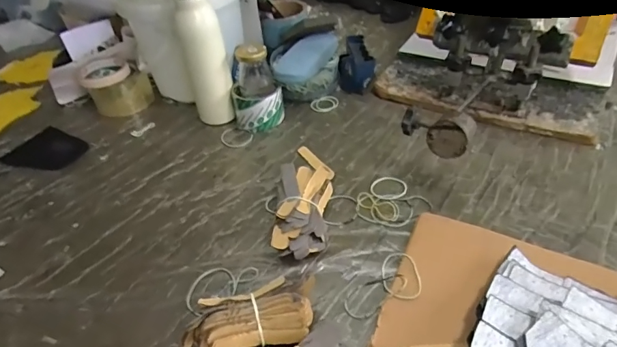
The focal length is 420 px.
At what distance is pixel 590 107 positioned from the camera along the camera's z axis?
0.636 metres

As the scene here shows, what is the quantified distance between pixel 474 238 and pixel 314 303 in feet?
0.647

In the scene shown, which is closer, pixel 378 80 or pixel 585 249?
pixel 585 249

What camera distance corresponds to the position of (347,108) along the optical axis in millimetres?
722

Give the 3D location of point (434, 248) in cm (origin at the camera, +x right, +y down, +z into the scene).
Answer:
(14.2, 8.4, 47.9)

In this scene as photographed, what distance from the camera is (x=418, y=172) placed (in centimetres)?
58.7

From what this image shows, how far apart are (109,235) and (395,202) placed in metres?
0.371

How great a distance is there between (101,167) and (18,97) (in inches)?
12.90

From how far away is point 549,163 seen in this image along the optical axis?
575mm

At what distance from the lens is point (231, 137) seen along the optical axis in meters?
0.692

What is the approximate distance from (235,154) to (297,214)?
215 mm

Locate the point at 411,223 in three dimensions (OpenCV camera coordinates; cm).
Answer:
(12.6, 6.1, 52.1)

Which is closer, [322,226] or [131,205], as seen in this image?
[322,226]

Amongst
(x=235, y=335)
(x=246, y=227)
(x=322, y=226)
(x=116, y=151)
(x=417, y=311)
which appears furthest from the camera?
(x=116, y=151)

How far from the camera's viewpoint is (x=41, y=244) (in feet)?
1.768

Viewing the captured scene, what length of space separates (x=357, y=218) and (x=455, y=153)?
14.2cm

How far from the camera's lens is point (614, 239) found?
0.471 meters

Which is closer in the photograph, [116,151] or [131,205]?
[131,205]

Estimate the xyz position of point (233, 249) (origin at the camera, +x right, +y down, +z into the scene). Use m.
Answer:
(-0.091, 0.092, 0.514)

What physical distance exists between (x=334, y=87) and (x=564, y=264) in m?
0.461

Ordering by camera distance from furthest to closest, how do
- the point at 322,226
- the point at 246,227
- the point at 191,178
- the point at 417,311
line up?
the point at 191,178 → the point at 246,227 → the point at 322,226 → the point at 417,311

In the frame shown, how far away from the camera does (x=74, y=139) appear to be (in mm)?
710

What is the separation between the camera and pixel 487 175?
0.570 m
